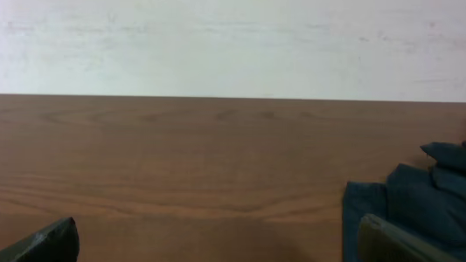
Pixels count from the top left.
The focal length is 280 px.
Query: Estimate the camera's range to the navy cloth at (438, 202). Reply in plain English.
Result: Its depth is about 29.4 cm.
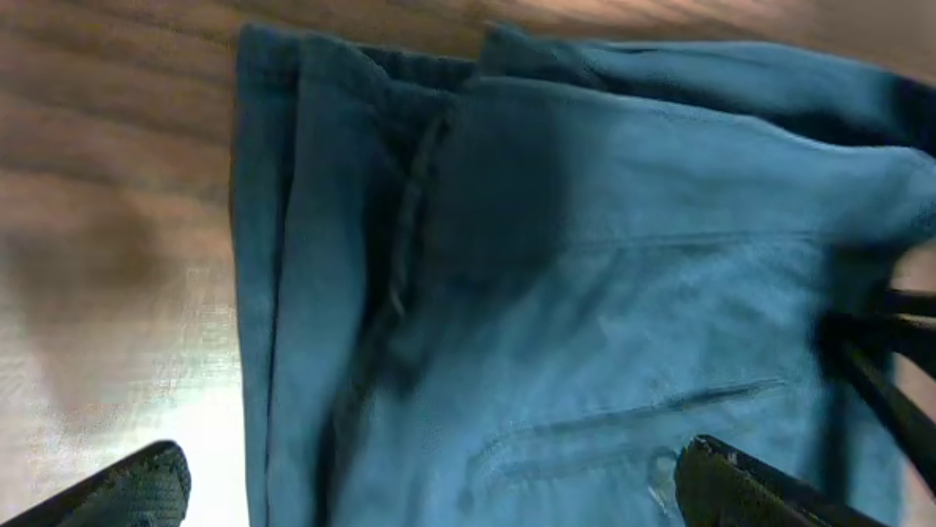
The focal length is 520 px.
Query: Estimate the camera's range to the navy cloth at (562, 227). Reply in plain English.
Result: Its depth is about 16.6 cm.
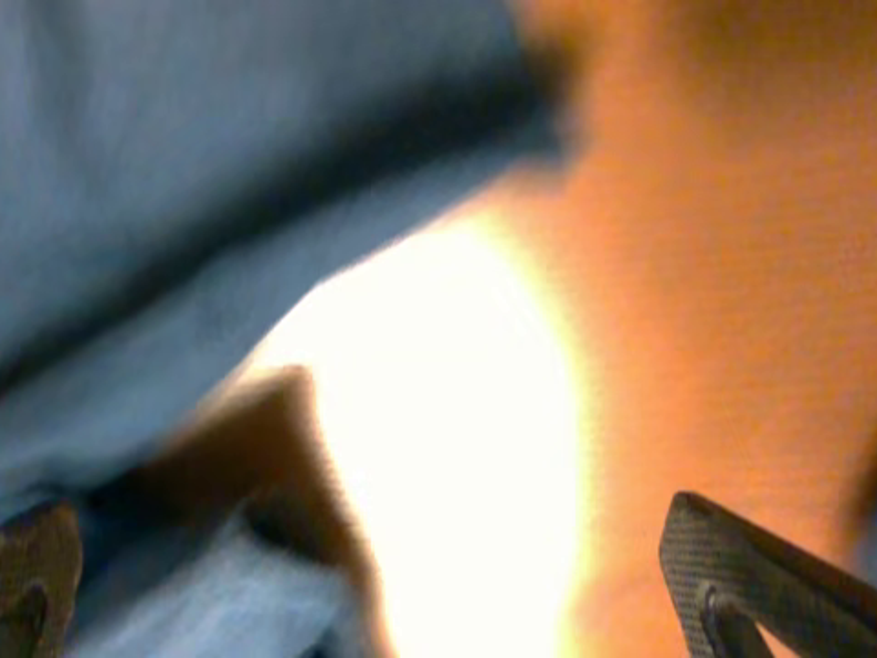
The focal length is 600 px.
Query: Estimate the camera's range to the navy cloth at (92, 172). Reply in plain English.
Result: Its depth is about 17.5 cm.
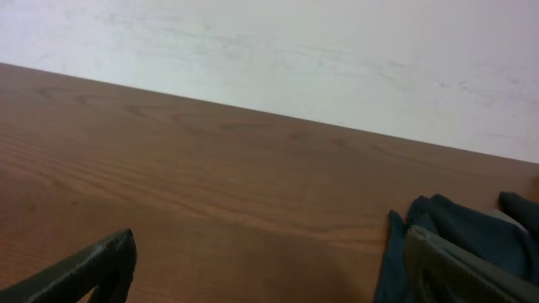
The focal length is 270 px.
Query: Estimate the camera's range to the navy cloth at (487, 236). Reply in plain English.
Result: Its depth is about 33.3 cm.
